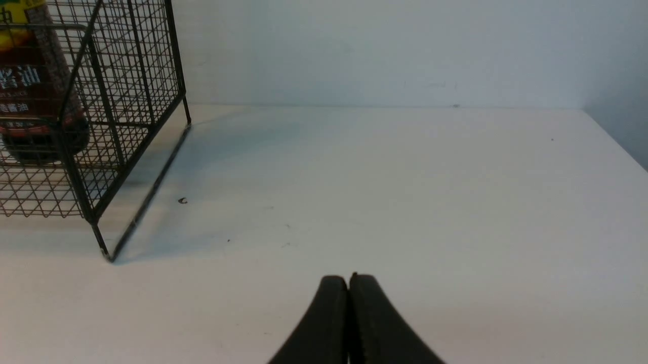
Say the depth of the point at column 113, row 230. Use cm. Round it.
roughly 38 centimetres
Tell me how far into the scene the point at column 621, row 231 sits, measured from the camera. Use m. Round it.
roughly 0.39 metres
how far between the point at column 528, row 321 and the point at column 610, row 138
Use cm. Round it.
roughly 54 centimetres
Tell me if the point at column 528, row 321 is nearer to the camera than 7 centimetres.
nope
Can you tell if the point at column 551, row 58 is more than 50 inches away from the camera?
nope
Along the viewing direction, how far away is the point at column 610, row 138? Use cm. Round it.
roughly 54 centimetres
